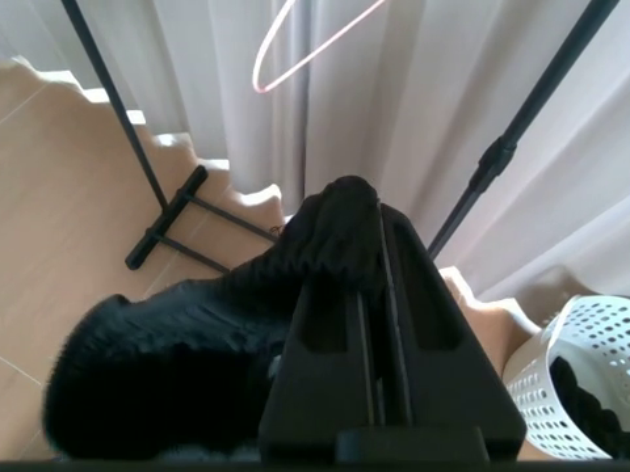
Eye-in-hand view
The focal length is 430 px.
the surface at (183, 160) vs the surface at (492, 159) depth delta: 977 mm
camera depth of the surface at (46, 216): 1373 mm
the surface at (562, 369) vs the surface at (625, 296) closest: the surface at (625, 296)
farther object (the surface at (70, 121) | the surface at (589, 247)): the surface at (70, 121)
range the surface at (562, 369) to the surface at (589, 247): 469 mm
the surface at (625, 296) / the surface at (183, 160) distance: 1369 mm
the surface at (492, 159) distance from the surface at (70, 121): 1540 mm
